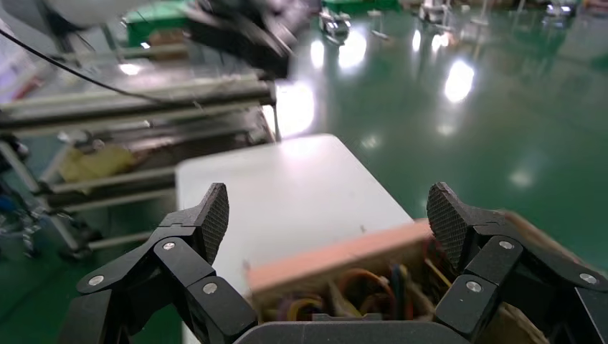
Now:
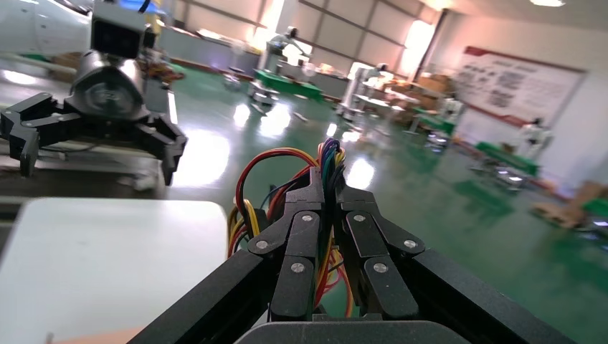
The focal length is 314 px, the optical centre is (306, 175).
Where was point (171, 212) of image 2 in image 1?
[293, 151]
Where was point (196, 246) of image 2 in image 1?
[328, 176]
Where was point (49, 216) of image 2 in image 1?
[194, 175]
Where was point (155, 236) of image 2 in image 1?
[287, 175]
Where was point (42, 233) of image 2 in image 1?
[195, 189]
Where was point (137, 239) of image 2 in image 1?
[272, 180]
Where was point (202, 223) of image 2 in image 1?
[325, 155]
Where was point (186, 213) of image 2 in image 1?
[307, 148]
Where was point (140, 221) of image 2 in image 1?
[269, 164]
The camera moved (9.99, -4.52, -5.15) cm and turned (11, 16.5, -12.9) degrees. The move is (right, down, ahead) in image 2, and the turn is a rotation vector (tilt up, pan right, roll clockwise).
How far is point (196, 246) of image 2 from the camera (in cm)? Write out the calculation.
Same point in image 1: (328, 176)
Lens distortion: small
Without the rotation = (328, 176) rotated by (-11, -16.5, 12.9) degrees = (229, 232)
Parallax in x = 229 − 196 = 33 px
Pixels from centre = 229 − 306 = -77 px
Depth = (focal length × move right − pixels from centre × move ahead) ÷ parallax = (314 × 9.99 − (-77) × (-5.15)) ÷ 33 = (3136.86 − 396.55) ÷ 33 = 2740.31 ÷ 33 = 83.0 cm
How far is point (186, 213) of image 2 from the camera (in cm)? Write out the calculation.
Same point in image 1: (307, 148)
Lens distortion: small
Without the rotation = (307, 148) rotated by (-11, -16.5, 12.9) degrees = (214, 199)
Parallax in x = 214 − 186 = 28 px
Pixels from centre = 214 − 306 = -92 px
Depth = (focal length × move right − pixels from centre × move ahead) ÷ parallax = (314 × 9.99 − (-92) × (-5.15)) ÷ 28 = (3136.86 − 473.8) ÷ 28 = 2663.06 ÷ 28 = 95.1 cm
